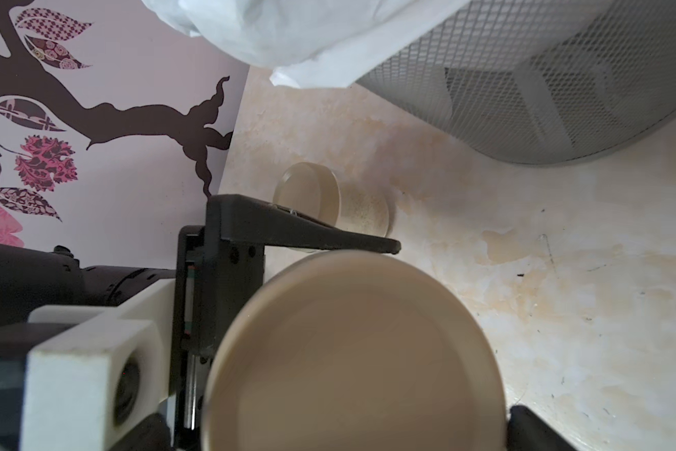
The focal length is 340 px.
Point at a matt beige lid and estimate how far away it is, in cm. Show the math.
Location: (355, 415)
Edges: (204, 402), (503, 402)
Apparent size = 503 - 204 = 299 px
Real size ≈ 7.6 cm
Depth = focal length × real size / apparent size = 340 × 7.6 / 299 = 8.6 cm
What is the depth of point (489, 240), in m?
0.318
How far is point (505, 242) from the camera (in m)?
0.308
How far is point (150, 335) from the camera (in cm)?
10.4
